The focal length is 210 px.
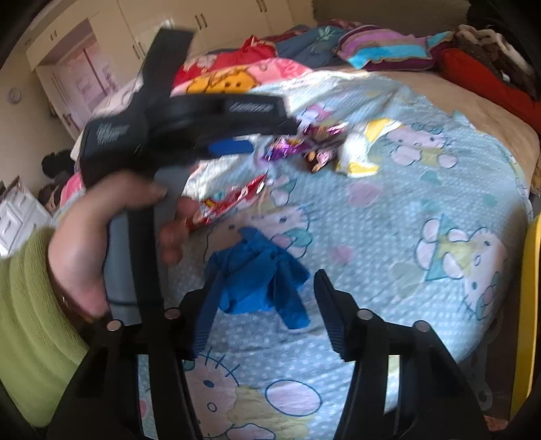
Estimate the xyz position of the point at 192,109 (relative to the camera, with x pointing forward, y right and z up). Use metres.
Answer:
(0.088, -0.039, 0.057)

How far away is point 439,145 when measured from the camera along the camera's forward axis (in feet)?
0.615

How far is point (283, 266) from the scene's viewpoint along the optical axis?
0.434 ft

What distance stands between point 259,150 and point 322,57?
2.306 ft

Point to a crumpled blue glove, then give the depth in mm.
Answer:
(257, 281), 125 mm

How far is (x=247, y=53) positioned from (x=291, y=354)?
0.893 meters

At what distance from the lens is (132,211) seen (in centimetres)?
10.2

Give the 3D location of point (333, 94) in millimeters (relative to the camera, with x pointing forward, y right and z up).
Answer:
(328, 124, 245)

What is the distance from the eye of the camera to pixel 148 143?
0.085 metres

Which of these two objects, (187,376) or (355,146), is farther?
(355,146)

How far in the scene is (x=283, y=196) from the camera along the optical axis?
206mm

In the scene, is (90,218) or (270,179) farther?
(270,179)

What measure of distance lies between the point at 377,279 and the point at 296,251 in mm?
66

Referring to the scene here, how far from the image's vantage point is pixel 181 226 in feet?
0.414

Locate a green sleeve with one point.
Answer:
[30, 324]

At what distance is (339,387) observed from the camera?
93 mm

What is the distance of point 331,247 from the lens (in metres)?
0.154

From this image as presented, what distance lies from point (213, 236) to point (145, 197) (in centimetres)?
9.6

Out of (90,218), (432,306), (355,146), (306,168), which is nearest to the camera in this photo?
(90,218)
